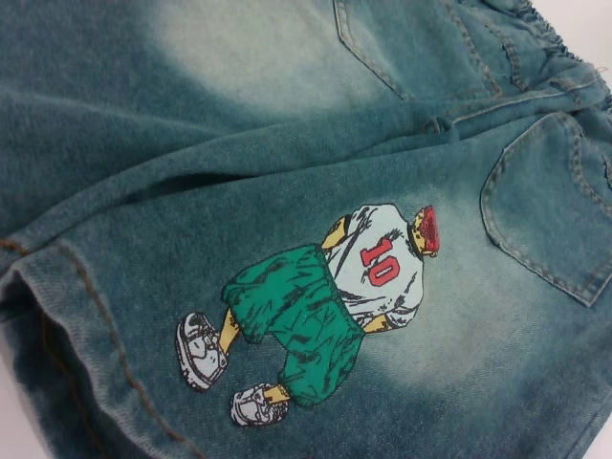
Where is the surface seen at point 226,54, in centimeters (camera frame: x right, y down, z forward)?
(-3.7, -9.1, 29.8)

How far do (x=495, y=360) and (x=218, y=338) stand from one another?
0.149 metres

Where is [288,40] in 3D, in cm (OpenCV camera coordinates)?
(-0.6, -10.9, 33.1)

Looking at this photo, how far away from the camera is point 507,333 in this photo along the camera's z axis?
30.2 centimetres

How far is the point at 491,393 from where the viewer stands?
10.79 inches

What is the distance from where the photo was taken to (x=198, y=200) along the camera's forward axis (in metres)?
0.216

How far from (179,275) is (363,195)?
10.3cm

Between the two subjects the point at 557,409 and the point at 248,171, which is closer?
the point at 248,171

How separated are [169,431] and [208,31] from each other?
0.658ft

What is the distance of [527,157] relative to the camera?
383 mm

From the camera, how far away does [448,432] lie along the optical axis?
249 mm

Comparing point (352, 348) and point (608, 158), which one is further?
point (608, 158)

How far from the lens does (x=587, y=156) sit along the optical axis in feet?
1.444

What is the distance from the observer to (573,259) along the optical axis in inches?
14.61

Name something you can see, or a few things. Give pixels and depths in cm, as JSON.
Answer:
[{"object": "pocket", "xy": [550, 215], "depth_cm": 38.4}, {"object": "player", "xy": [320, 316], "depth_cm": 24.3}]

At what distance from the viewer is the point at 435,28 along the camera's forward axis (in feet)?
1.403

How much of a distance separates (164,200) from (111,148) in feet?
0.131

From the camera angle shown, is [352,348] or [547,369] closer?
[352,348]
